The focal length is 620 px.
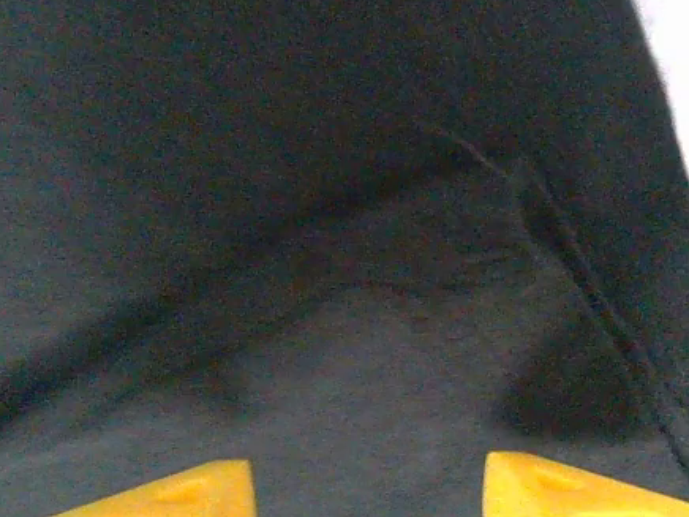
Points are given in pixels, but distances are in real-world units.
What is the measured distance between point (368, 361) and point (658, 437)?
0.177 ft

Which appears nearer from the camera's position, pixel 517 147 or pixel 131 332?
pixel 517 147

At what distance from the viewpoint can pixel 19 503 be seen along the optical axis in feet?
0.450

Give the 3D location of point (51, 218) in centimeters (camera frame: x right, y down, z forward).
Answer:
(-4.1, -0.6, 8.7)

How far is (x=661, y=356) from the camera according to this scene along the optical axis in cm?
9.6

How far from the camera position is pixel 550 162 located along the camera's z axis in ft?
0.251

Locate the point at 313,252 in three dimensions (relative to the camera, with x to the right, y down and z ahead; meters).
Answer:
(-0.004, -0.001, 0.087)

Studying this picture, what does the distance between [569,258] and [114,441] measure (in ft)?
0.286

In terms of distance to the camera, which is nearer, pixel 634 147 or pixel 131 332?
pixel 634 147

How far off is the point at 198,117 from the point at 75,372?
0.055 m

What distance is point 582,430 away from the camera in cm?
10.7

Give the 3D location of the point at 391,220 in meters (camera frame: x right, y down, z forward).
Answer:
(0.006, -0.005, 0.083)

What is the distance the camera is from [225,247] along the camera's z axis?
0.088 metres

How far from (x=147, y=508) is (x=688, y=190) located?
0.079 metres

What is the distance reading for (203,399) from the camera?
107 mm

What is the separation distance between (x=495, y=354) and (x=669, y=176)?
37 mm

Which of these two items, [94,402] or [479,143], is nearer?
[479,143]

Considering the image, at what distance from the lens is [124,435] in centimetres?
11.4

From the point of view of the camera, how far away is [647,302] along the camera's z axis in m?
0.089

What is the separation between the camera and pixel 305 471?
118mm
